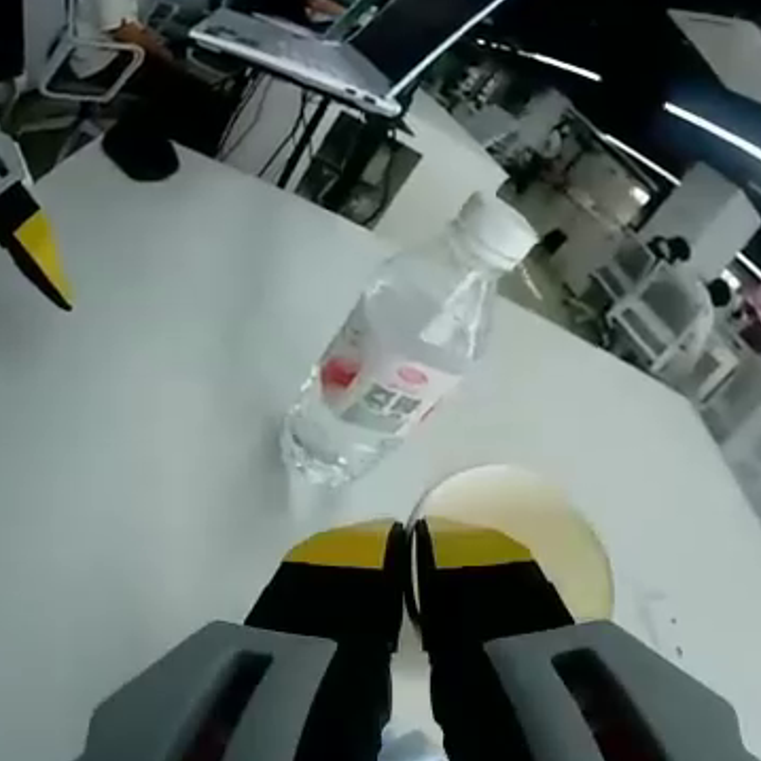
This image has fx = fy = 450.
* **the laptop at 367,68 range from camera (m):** 0.539
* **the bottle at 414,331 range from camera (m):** 0.181
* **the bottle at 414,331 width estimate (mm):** 54
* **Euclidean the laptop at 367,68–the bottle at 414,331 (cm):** 49.9
